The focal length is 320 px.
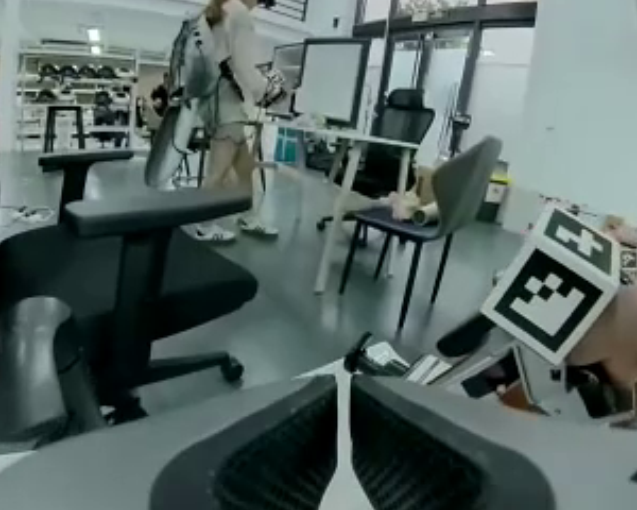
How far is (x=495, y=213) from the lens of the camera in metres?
3.327

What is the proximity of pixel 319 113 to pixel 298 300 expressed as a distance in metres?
0.867

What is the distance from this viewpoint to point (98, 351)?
0.415 m

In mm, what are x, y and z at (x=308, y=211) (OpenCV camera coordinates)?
(-81, -361, 2661)

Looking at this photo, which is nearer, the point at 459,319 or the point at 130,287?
the point at 130,287

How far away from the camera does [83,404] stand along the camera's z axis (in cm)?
15.9

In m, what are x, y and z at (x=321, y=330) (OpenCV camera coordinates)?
(0.011, 0.294, 1.243)

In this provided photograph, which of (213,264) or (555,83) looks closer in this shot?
(213,264)

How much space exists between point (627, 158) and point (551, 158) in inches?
30.41

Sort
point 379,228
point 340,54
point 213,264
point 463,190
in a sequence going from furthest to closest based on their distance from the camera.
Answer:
point 340,54, point 379,228, point 463,190, point 213,264

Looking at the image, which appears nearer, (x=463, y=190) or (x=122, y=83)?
(x=463, y=190)

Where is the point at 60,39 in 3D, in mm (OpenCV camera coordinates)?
(-4211, -3300, 3716)

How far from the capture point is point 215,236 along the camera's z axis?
1.785 meters

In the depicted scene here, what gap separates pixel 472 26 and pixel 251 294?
14.961 feet

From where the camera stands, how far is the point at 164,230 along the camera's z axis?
380mm

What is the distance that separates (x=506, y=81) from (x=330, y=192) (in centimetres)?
315.9

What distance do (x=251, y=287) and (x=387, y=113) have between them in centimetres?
211.4

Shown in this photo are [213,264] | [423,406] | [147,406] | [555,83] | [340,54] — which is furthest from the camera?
[555,83]

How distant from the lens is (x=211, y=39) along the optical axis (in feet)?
4.070

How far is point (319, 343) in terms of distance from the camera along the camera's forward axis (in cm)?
116.6

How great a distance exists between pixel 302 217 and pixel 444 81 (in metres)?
3.038

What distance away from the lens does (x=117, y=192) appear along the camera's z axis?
2481mm

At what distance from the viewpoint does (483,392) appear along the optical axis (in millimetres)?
229
